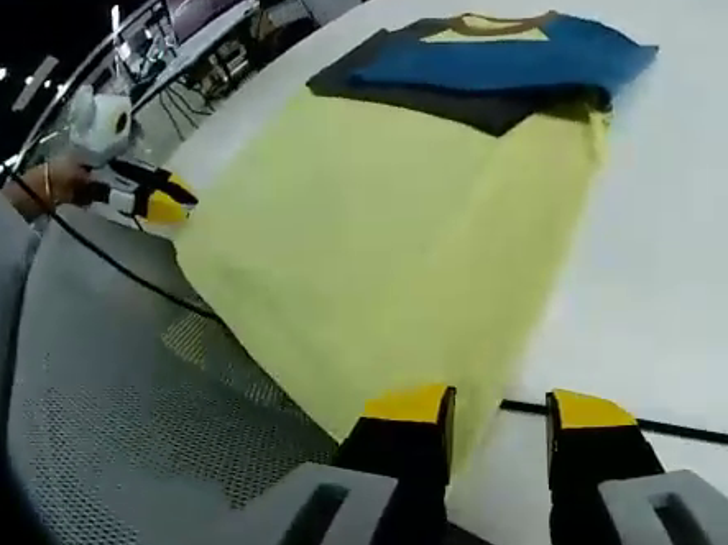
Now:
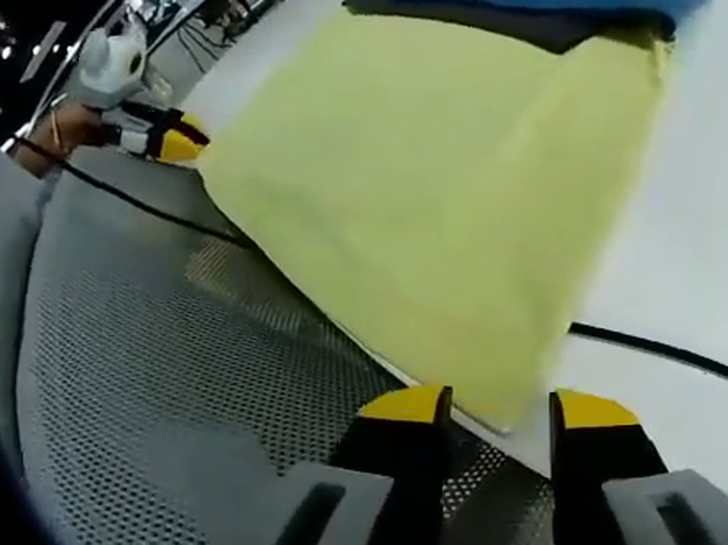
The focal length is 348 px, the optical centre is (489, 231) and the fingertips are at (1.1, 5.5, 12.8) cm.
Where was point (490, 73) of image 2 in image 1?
[432, 159]
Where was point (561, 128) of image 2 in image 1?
[496, 210]
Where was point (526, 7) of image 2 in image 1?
[470, 89]
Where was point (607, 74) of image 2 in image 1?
[543, 152]
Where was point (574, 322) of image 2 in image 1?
[505, 399]
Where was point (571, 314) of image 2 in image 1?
[501, 392]
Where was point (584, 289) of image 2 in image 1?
[515, 368]
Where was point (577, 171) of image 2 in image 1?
[510, 253]
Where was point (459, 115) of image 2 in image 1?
[402, 203]
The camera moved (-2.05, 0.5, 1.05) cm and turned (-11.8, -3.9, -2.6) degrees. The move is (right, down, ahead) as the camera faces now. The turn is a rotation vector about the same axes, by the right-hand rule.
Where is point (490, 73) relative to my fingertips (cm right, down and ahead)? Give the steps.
Same point in image 1: (432, 159)
Lens distortion: small
Without the rotation = (432, 159) rotated by (11.8, 3.9, 2.6) degrees = (458, 79)
Parallax in x = 458 - 490 = -32 px
Pixels from centre = 458 - 489 = -31 px
Depth = (focal length * move right - pixels from centre * move ahead) / parallax = (348 * (-2.05) - (-31) * 1.05) / (-32) = (-713.4 - (-32.55)) / (-32) = -680.85 / (-32) = 21.3 cm
Right of the camera: about 0.1 cm
Down from the camera: about -10.5 cm
Offset = (right, down, depth) - fingertips = (0.1, -10.5, 21.3) - (1.1, 5.5, 12.8) = (-1.0, -16.0, 8.5) cm
Between the fingers? no
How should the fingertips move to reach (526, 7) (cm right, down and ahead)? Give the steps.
Same point in image 1: (470, 89)
Lens distortion: too large to triangulate
Estimated depth: about 23.6 cm
Right of the camera: about 3.0 cm
Down from the camera: about -18.0 cm
Offset = (right, down, depth) - fingertips = (3.0, -18.0, 23.6) - (1.1, 5.5, 12.8) = (1.9, -23.5, 10.8) cm
Between the fingers? no
